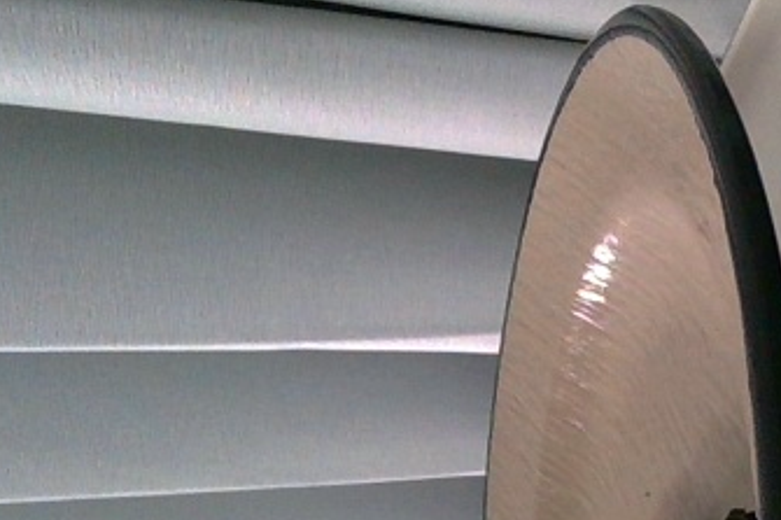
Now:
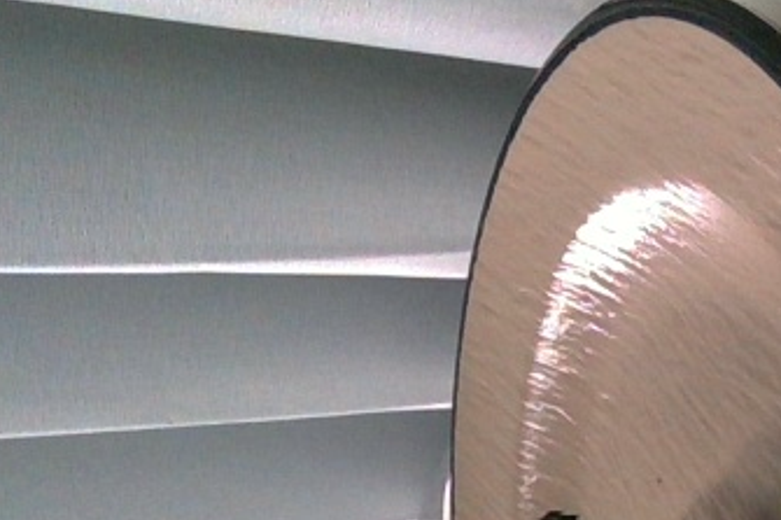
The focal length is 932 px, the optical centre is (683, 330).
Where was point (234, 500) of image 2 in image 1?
out of view
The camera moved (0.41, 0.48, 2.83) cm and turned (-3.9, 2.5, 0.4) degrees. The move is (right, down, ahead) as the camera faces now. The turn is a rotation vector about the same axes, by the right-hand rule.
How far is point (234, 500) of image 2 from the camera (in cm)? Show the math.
Match in image 1: out of view, so can't triangulate
Depth by eye: about 51.8 cm
